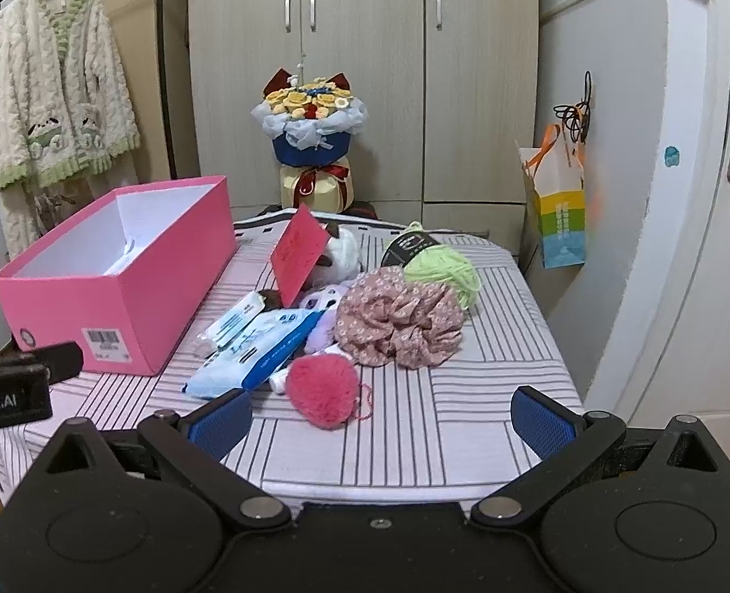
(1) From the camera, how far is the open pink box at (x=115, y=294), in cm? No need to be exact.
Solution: 28 cm
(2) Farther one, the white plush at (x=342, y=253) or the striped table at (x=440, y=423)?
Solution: The white plush
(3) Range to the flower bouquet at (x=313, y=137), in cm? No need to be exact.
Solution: 85 cm
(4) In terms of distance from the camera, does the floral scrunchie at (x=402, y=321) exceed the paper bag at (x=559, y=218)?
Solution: No
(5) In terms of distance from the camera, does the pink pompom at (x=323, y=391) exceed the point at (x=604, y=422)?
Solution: Yes
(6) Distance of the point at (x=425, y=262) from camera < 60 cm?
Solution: Yes
